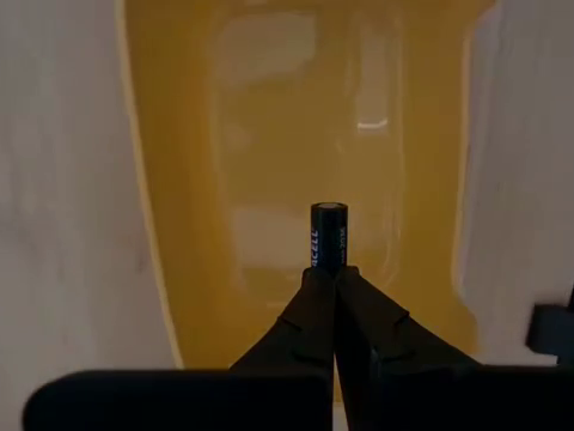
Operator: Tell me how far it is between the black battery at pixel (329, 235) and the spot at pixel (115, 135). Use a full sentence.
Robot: The 3D distance between the black battery at pixel (329, 235) and the spot at pixel (115, 135) comes to 0.110 m.
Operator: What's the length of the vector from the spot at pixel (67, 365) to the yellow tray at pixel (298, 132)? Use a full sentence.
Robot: Taking depth into account, the spot at pixel (67, 365) and the yellow tray at pixel (298, 132) are 0.163 m apart.
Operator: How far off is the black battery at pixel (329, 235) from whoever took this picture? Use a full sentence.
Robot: From the viewpoint of this photo, the black battery at pixel (329, 235) is 0.104 m away.
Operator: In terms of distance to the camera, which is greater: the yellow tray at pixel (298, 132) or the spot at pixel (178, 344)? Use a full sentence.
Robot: Between the yellow tray at pixel (298, 132) and the spot at pixel (178, 344), the one lying at greater depth is the spot at pixel (178, 344).
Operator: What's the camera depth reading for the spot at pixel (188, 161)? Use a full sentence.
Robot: The z-distance from the camera to the spot at pixel (188, 161) is 0.168 m.
